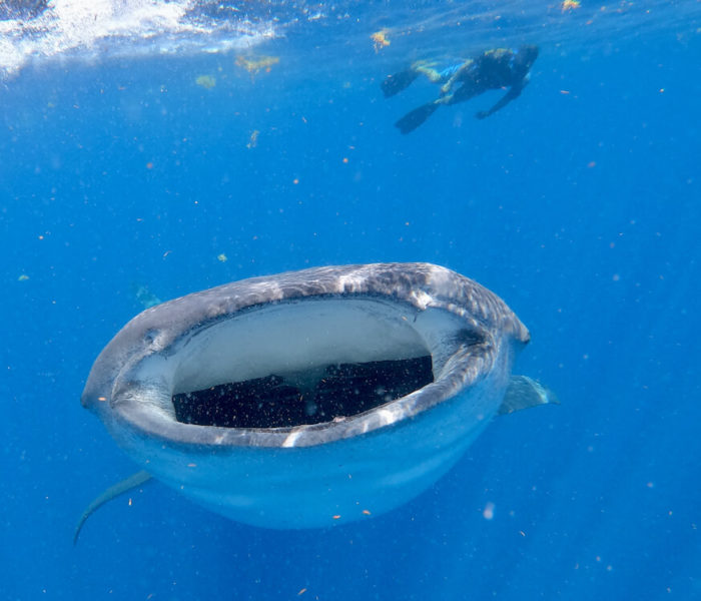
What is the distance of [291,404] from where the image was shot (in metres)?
2.87

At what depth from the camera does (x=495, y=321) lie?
2.20 metres

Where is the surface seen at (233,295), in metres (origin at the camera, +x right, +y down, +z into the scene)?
(-0.44, -0.02, 1.88)

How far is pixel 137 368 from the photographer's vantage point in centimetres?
190

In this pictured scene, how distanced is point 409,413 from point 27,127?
3711 centimetres

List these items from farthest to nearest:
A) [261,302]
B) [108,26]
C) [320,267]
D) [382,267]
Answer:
1. [108,26]
2. [320,267]
3. [382,267]
4. [261,302]

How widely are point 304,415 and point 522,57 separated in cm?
1200

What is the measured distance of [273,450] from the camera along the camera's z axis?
4.80 ft

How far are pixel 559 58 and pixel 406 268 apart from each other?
105 feet

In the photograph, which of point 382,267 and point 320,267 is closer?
point 382,267

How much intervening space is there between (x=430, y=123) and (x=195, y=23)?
29788 mm

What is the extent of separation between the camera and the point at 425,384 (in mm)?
2705

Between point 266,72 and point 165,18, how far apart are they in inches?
423

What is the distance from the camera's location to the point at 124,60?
20203 mm

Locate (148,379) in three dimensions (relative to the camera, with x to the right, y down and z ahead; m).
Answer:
(-0.79, 0.31, 1.95)

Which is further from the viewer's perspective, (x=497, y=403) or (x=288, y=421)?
(x=288, y=421)

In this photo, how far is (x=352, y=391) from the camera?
286cm

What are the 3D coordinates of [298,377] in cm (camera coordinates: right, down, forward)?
(-28, 42, 269)

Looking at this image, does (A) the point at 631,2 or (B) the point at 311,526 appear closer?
(B) the point at 311,526

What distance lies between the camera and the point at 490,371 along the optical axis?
1.94m

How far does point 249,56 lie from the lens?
21.6 m

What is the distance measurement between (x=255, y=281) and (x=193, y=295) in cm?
29

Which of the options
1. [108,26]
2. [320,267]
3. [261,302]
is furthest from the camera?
[108,26]
